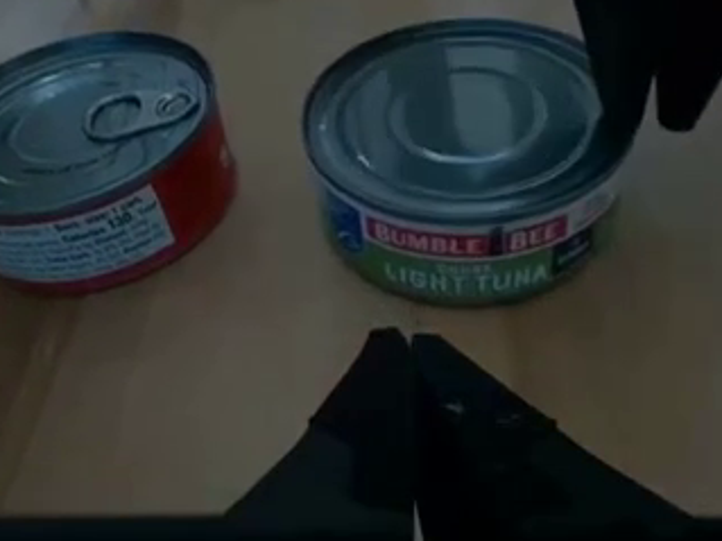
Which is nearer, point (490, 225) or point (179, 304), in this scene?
point (490, 225)

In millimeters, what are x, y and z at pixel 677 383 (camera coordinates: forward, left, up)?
(165, -71, -25)

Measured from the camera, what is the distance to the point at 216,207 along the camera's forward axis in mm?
212

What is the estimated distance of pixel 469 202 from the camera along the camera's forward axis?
0.167 metres

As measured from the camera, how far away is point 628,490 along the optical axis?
0.064 m

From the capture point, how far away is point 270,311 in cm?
19.1

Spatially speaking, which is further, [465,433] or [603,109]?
[603,109]

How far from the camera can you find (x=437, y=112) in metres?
0.186

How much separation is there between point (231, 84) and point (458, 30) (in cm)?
9.7

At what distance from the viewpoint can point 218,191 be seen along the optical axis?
21.3cm

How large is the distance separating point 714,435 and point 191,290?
0.430ft

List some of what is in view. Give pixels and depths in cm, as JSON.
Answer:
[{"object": "tuna tin", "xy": [465, 159], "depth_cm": 17.5}]

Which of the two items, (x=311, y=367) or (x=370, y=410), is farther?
(x=311, y=367)

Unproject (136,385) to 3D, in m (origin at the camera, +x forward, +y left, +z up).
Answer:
(0.179, 0.055, -0.028)

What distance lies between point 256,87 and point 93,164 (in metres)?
0.085

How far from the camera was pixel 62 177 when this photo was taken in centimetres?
19.1

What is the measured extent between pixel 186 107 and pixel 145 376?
0.248 ft

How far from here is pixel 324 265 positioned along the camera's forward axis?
200 millimetres
